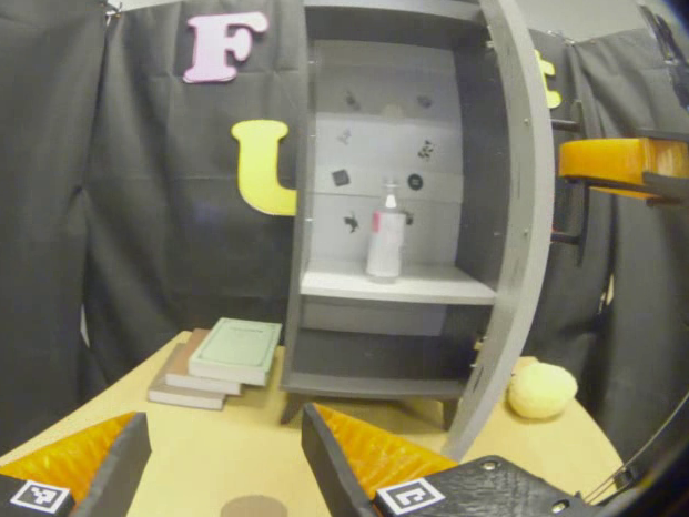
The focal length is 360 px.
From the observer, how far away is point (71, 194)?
0.85m

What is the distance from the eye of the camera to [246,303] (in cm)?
105.8

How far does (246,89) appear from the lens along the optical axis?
3.248ft

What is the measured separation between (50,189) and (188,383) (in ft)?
2.55

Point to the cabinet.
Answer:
(377, 189)

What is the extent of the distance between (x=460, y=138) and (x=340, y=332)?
62.8cm

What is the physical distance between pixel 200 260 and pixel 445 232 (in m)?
0.72

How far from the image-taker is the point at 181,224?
1.01 m

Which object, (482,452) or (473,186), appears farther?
(473,186)

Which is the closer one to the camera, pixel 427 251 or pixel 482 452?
pixel 482 452

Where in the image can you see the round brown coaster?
(253,514)

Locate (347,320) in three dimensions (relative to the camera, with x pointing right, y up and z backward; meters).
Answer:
(0.014, -0.174, -0.883)

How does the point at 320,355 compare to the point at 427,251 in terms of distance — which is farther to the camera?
the point at 427,251

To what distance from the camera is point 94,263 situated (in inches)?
37.37

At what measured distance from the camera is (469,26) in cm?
55.2

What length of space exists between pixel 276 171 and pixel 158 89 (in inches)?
21.56

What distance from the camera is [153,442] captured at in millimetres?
527

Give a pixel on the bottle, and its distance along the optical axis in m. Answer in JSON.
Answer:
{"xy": [385, 235], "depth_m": 0.640}

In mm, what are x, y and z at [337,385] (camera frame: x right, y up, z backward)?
(2, -270, -636)

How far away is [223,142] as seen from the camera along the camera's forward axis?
991mm
